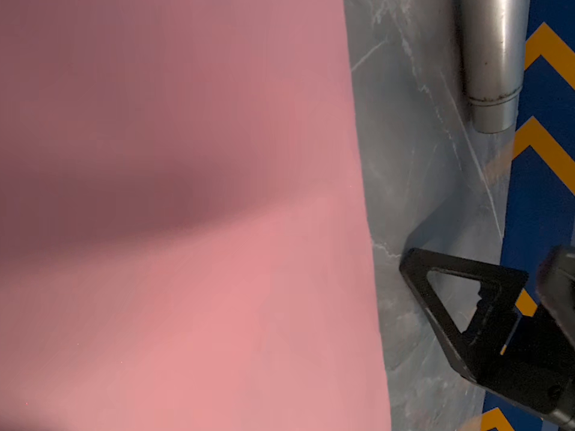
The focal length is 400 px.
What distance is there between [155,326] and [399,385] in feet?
0.612

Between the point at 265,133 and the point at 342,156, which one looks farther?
the point at 342,156

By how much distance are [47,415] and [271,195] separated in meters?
0.087

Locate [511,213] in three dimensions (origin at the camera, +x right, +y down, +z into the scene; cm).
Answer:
(25.3, 0.1, 47.0)

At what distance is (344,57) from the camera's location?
0.166 metres

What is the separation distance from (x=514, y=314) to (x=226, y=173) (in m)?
0.205

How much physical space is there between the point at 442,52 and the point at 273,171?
151 mm

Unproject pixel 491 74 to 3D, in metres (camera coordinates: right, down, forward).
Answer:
(0.118, -0.074, 0.247)

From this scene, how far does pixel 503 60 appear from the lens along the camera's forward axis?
24.1cm

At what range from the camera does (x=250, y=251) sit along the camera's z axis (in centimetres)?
13.3

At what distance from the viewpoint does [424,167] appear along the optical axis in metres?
0.237

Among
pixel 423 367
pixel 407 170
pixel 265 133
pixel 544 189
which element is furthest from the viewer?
pixel 544 189

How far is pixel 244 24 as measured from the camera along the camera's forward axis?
125mm

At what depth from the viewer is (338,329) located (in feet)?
0.594

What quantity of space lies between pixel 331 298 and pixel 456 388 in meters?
0.236

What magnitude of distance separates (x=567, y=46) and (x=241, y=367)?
45.6cm

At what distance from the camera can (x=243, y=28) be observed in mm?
124

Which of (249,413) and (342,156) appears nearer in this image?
(249,413)

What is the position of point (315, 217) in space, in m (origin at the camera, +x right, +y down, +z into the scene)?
(0.011, 0.002, 0.160)

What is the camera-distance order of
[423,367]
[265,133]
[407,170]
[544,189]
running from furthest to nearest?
[544,189], [423,367], [407,170], [265,133]

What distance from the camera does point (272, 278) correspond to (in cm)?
14.3

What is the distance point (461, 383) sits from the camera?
352mm

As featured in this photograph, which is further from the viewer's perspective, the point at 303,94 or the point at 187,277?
the point at 303,94
